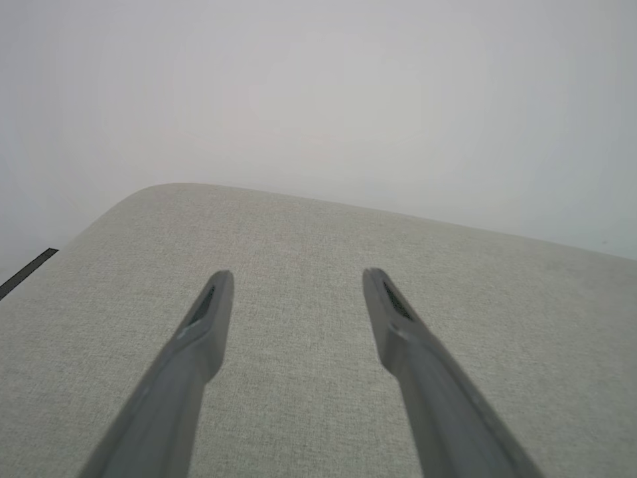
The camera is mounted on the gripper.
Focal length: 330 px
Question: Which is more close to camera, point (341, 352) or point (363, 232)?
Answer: Point (341, 352)

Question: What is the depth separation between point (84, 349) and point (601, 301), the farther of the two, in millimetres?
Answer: 120 millimeters

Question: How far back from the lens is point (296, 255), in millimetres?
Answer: 328 millimeters

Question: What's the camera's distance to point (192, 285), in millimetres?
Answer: 272 millimeters

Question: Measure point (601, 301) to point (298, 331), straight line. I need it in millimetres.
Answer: 309 millimeters

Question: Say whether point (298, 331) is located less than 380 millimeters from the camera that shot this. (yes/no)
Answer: Yes

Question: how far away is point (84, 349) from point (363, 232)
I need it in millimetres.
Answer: 286 millimeters

